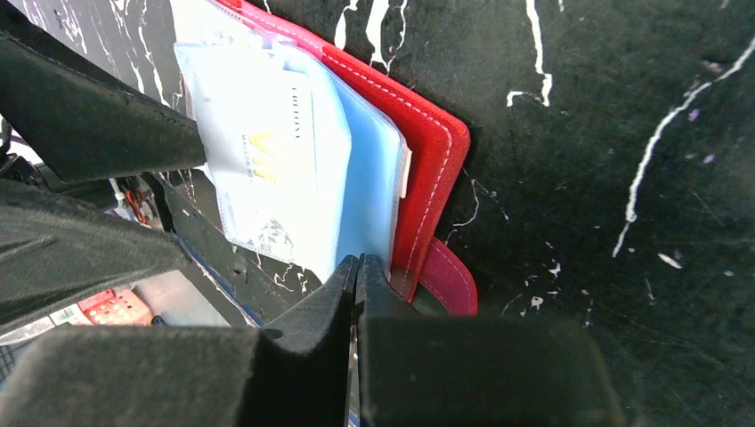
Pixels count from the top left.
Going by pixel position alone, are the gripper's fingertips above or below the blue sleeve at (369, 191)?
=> below
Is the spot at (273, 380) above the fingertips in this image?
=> no
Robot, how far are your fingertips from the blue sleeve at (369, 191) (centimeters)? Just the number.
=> 3.6
